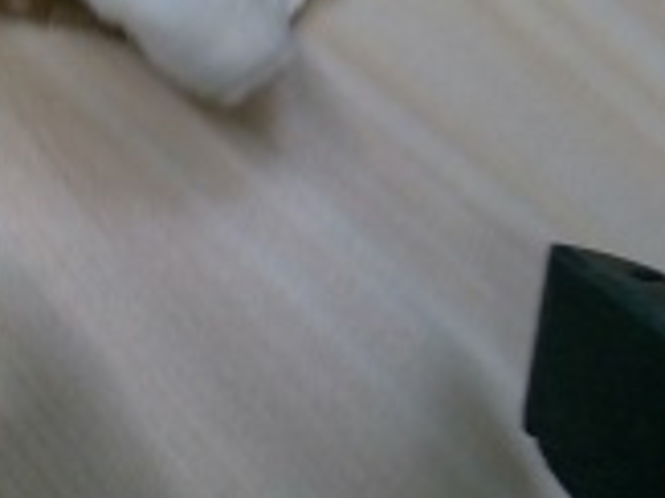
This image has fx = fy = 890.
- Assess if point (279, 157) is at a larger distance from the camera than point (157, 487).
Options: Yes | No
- Yes
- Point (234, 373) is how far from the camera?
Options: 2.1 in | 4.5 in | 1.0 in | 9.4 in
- 4.5 in
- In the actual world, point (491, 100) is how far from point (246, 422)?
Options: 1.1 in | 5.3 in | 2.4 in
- 2.4 in
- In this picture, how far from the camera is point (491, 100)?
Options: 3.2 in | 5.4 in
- 5.4 in
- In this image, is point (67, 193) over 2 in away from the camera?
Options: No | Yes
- Yes
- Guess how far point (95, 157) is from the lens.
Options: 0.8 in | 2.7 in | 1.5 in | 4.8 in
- 4.8 in
